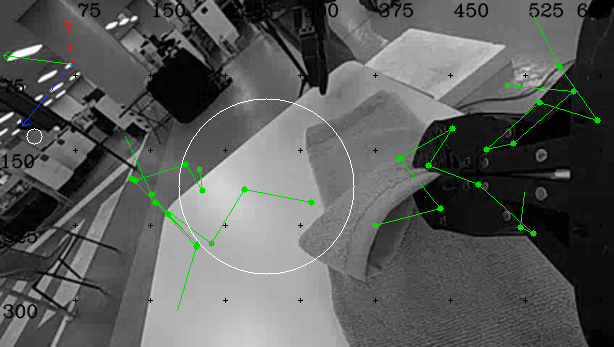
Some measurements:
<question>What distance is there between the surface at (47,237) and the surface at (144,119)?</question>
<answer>roughly 243 cm</answer>
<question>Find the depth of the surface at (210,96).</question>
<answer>roughly 466 cm</answer>
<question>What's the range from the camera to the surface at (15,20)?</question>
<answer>roughly 464 cm</answer>
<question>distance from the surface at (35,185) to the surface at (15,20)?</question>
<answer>roughly 334 cm</answer>
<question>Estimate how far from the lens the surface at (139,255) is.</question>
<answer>roughly 279 cm</answer>
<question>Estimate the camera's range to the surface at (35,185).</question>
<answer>roughly 642 cm</answer>
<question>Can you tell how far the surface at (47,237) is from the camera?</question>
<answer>roughly 496 cm</answer>
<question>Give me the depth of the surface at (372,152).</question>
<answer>roughly 45 cm</answer>
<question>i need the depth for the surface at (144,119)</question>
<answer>roughly 544 cm</answer>
